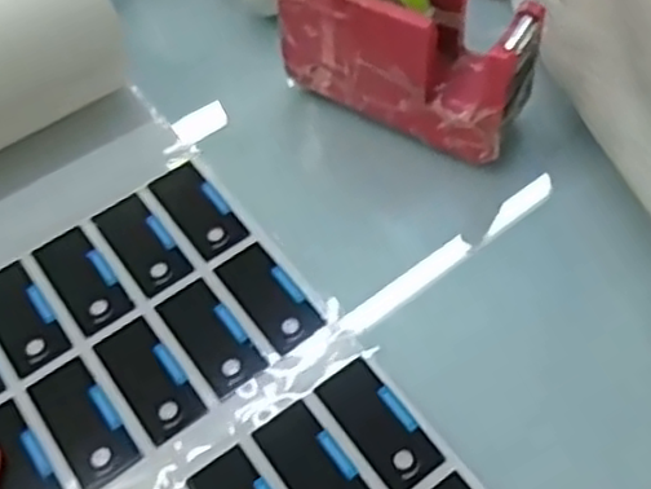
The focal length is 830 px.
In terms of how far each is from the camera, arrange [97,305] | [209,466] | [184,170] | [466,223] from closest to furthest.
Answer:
[209,466] → [97,305] → [184,170] → [466,223]

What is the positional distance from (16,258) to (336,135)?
0.19 m

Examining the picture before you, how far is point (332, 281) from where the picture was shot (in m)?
0.51

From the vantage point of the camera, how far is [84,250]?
0.42m

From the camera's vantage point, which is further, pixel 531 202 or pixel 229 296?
pixel 531 202

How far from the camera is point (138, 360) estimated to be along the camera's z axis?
1.265ft

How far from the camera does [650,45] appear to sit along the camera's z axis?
367mm

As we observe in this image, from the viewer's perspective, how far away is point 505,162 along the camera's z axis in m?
0.47

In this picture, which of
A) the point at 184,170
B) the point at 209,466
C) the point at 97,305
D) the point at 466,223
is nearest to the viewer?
the point at 209,466

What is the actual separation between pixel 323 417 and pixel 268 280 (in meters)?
0.07

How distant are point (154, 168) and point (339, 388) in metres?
0.16

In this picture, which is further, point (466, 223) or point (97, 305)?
point (466, 223)

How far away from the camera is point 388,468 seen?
35.4cm

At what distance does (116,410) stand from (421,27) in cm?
22.1

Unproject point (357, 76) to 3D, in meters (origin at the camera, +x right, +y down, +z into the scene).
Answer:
(0.017, -0.088, 0.432)

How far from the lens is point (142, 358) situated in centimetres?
38.6

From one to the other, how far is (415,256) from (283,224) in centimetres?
8.2

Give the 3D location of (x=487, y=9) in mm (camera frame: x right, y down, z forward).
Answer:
(101, -146, 507)

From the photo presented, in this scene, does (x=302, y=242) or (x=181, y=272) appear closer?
(x=181, y=272)

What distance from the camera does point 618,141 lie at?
0.40 meters

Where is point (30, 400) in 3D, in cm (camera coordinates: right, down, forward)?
(-13.0, 6.8, 37.8)

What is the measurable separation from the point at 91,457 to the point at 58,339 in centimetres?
5.9

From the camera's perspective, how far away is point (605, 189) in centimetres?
44.4
